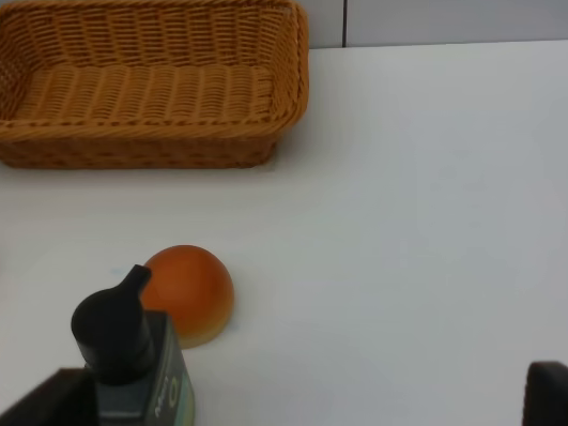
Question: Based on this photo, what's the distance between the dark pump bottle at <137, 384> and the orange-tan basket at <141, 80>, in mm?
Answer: 417mm

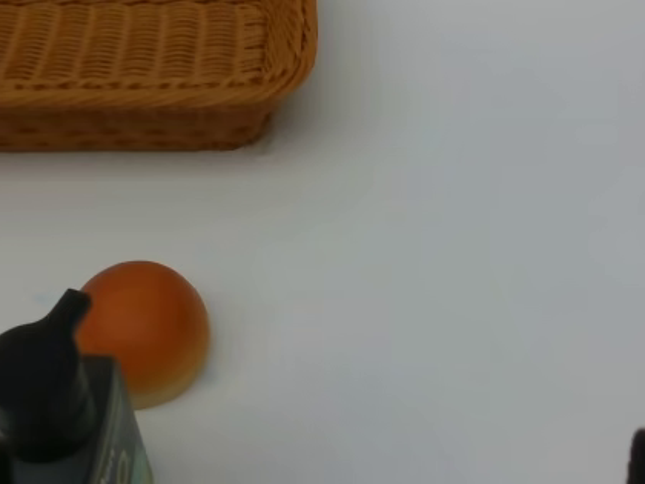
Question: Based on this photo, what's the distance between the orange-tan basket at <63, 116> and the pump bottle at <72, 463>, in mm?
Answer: 257mm

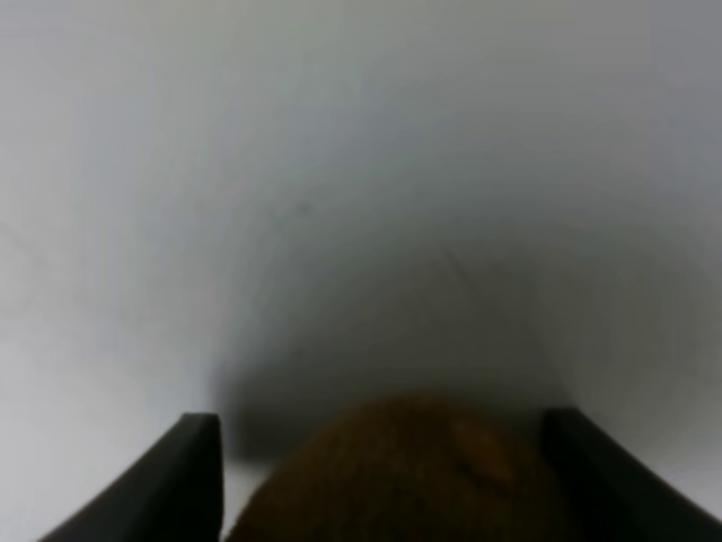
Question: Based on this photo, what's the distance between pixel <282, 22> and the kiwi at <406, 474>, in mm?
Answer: 72mm

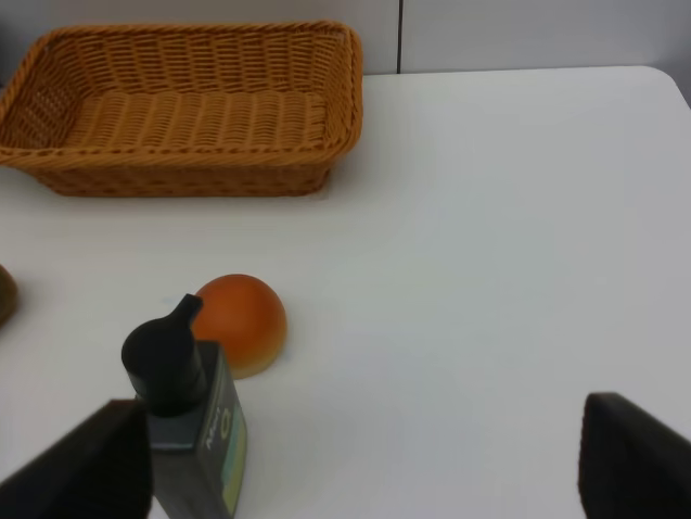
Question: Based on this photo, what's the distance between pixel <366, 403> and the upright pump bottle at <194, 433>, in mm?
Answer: 152mm

